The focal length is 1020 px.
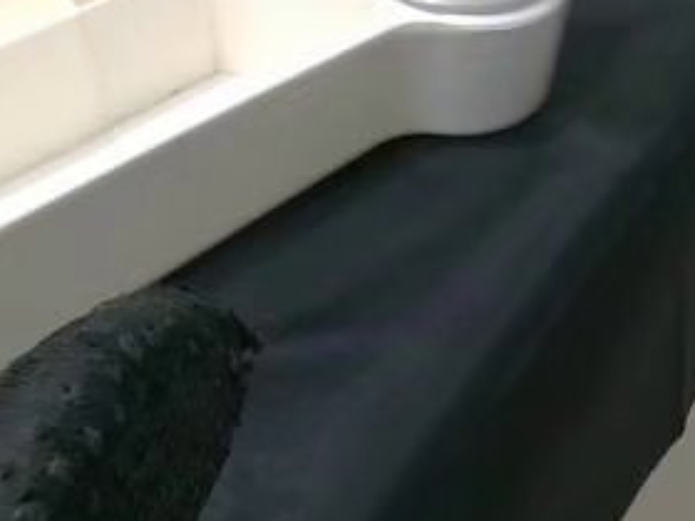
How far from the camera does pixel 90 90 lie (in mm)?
288

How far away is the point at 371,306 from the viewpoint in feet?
0.837

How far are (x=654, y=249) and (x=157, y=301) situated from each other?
227mm

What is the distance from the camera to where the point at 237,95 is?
25.5 cm

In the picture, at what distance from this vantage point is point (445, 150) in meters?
0.298

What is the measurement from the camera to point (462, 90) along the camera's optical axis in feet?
0.955

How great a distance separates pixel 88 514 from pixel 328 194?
0.703 ft

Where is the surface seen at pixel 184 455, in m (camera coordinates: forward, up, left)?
(0.088, -0.016, 0.013)

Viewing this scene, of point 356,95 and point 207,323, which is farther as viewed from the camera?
point 356,95

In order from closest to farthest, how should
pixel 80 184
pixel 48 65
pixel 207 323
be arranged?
pixel 207 323 < pixel 80 184 < pixel 48 65

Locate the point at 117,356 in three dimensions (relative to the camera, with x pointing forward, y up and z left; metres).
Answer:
(0.082, -0.007, 0.018)

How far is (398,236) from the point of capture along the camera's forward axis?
272 millimetres

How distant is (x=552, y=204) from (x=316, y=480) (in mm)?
109

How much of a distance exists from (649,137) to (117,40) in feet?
0.518

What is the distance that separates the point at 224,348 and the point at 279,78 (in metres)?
0.170

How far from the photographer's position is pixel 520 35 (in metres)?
0.283

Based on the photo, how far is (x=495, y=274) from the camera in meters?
0.264

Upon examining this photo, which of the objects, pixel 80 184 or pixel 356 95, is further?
pixel 356 95

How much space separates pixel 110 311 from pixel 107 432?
1.9cm

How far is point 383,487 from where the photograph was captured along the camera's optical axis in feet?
0.727

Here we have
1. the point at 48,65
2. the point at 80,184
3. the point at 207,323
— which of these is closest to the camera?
the point at 207,323

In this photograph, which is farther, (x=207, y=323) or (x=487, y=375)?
(x=487, y=375)

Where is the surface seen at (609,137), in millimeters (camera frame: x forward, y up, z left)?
(303, 38, -80)
